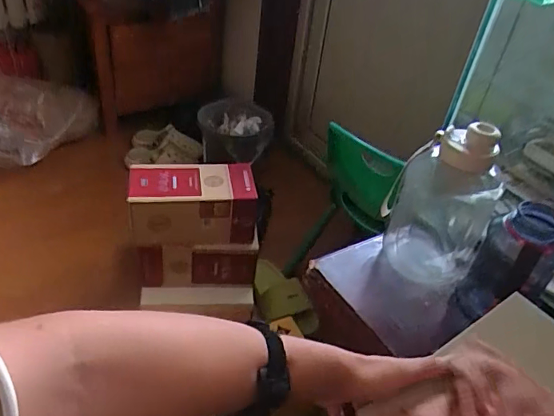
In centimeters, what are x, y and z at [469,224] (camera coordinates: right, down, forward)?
(25.4, 2.2, 64.5)

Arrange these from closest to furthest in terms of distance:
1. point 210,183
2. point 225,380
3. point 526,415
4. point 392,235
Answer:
1. point 225,380
2. point 526,415
3. point 392,235
4. point 210,183

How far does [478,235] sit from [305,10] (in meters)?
1.239

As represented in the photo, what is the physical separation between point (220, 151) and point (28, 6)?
0.817 meters

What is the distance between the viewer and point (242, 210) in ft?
3.290

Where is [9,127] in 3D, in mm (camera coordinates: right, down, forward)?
(-908, -273, 1564)

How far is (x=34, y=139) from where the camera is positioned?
1.583 m

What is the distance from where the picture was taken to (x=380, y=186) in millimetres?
992

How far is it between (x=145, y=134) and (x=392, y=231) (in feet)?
3.849

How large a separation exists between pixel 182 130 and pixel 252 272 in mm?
726

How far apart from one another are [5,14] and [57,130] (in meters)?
0.398

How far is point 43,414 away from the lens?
245mm

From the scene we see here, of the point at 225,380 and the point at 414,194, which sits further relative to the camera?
the point at 414,194

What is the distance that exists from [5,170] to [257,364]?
141.4cm

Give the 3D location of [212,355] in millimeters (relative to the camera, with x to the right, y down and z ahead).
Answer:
(-44, 99, 319)

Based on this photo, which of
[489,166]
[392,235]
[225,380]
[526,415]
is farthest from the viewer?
[392,235]

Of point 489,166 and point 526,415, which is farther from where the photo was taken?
point 489,166

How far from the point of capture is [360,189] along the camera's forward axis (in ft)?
3.361

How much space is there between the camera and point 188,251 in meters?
1.099

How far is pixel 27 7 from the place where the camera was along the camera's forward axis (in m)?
1.529

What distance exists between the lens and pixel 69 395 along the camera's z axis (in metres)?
0.255

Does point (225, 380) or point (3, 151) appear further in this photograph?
point (3, 151)

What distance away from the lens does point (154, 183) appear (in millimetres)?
1029
